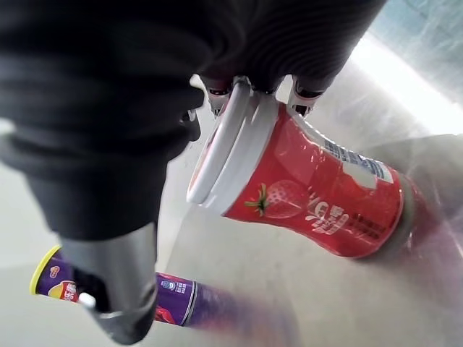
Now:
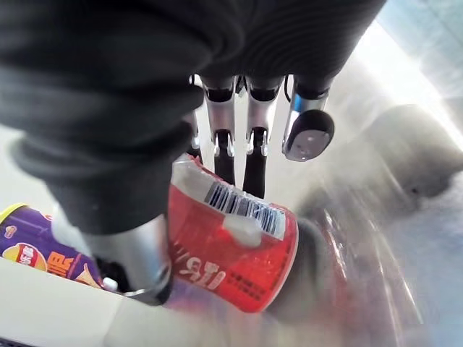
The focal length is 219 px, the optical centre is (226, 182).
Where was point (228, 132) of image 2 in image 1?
moved
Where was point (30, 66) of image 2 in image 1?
on the gripper
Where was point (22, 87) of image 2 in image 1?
on the gripper
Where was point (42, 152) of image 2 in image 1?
on the gripper
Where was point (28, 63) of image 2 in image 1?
on the gripper
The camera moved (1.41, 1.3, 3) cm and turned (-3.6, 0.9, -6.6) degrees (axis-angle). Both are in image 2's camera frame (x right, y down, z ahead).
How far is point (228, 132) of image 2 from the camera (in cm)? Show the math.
In image 1: it moved, so can't triangulate
Depth by eye ~ 15.7 cm
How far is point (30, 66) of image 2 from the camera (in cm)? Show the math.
In image 1: it moves with the camera, so can't triangulate
Depth by eye ~ 4.2 cm
